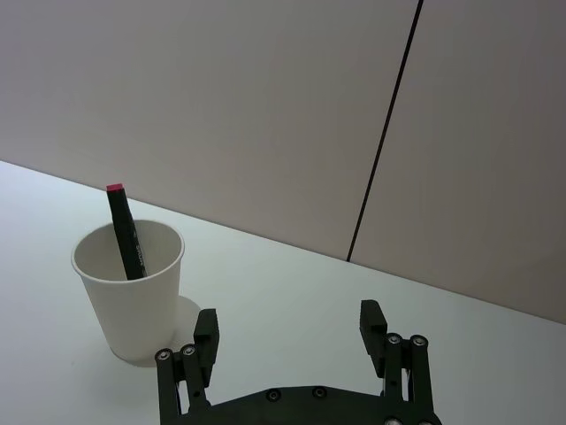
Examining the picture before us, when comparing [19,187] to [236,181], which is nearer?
[236,181]

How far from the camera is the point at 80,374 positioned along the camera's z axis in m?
0.313

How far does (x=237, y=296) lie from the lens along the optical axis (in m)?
0.418

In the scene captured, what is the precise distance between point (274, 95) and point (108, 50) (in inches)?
9.19

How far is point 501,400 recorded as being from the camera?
34.8 cm

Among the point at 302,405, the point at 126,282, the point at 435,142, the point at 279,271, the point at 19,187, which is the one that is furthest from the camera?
the point at 19,187

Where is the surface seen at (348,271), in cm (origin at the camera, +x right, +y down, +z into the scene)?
(9.5, 8.1, 48.6)

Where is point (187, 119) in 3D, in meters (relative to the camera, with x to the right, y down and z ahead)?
(-0.126, -0.126, 0.470)

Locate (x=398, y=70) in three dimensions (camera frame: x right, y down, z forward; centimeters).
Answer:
(12.3, -14.9, 36.3)

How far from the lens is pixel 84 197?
554 millimetres

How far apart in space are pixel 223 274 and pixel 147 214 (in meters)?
0.179

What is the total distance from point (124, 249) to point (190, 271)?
0.141 metres

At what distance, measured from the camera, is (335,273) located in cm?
47.9

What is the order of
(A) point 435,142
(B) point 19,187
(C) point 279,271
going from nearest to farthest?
(A) point 435,142, (C) point 279,271, (B) point 19,187

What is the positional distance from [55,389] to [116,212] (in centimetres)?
16.2

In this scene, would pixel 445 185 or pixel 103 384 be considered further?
pixel 445 185

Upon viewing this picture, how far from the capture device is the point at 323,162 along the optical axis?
1.442 feet

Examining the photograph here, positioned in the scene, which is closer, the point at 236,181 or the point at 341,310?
the point at 341,310

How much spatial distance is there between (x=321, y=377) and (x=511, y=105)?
330mm

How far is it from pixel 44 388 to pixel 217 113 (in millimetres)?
342

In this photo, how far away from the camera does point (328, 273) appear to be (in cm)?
47.7

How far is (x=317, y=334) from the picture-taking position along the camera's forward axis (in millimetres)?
387

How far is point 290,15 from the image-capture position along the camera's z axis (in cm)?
36.9
